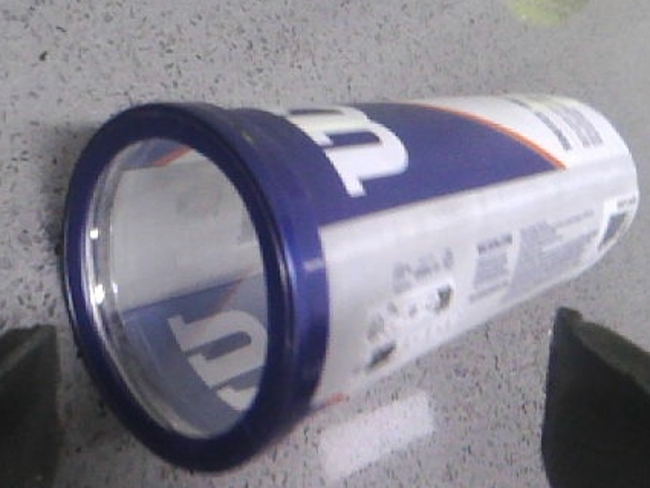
Input: The point at column 568, row 124 — depth in inches? Leave out the unit.
Output: 9.9
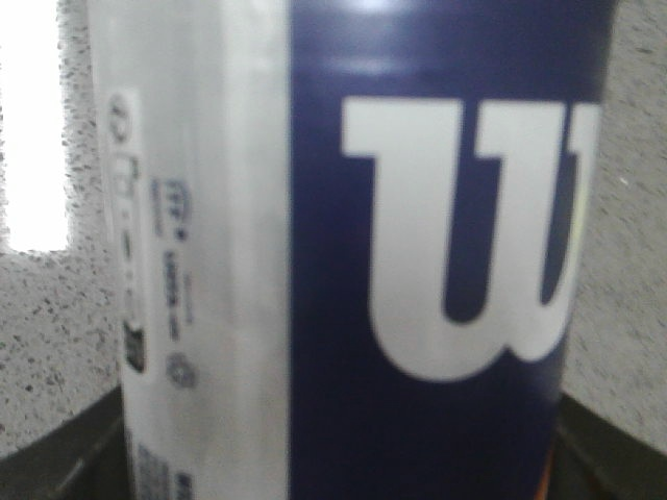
Input: The point at column 80, row 397 — depth in inches? Leave out the unit.
Output: 7.6
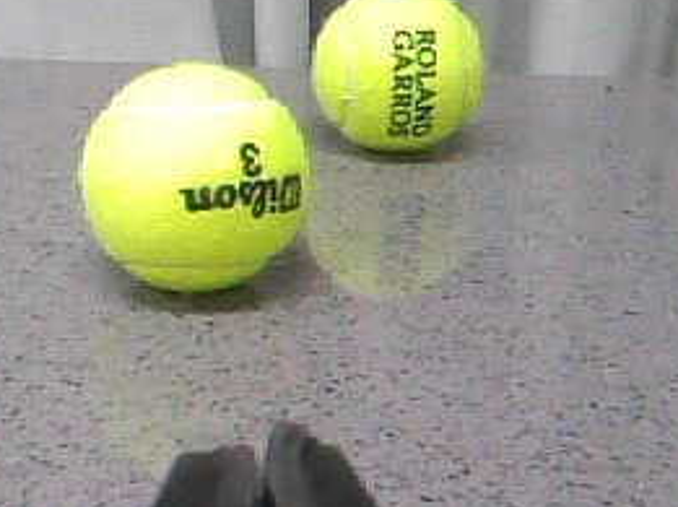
Input: The point at column 520, row 393 — depth in inches? Leave out the unit.
Output: 13.2
